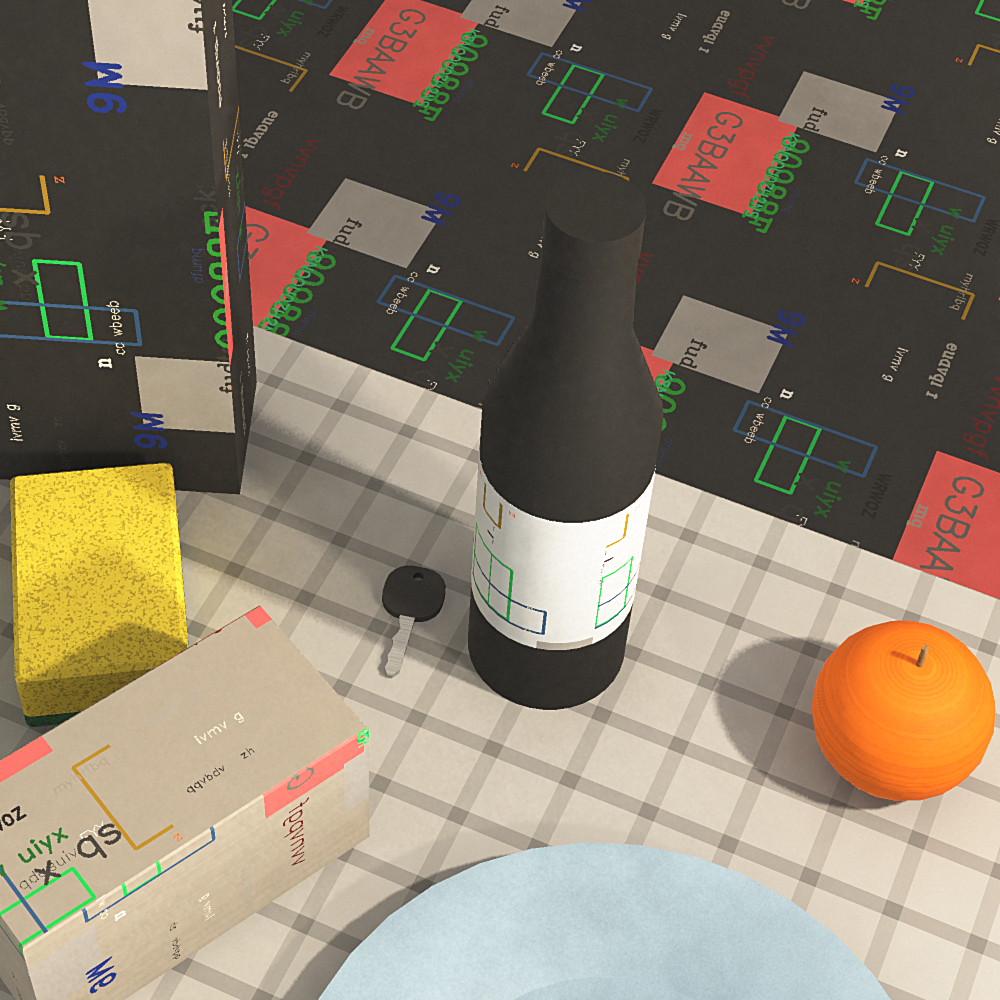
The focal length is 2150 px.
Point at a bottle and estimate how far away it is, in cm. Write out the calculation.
Pixel: (567, 461)
Edges: (481, 426), (657, 454)
Size in pixels = sqrt((657 - 481)**2 + (454 - 426)**2) = 178 px
True size ~ 5.8 cm
Depth = focal length * true size / size in pixels = 2150 * 5.8 / 178 = 70.1 cm
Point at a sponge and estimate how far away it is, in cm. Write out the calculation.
Pixel: (93, 584)
Edges: (13, 601), (183, 587)
Size in pixels = sqrt((183 - 13)**2 + (601 - 587)**2) = 171 px
True size ~ 6.1 cm
Depth = focal length * true size / size in pixels = 2150 * 6.1 / 171 = 76.7 cm
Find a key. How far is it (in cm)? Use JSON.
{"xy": [410, 606], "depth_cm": 82.3}
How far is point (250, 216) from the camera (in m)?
1.799
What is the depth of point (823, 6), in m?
2.002
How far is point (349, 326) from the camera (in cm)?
172.8
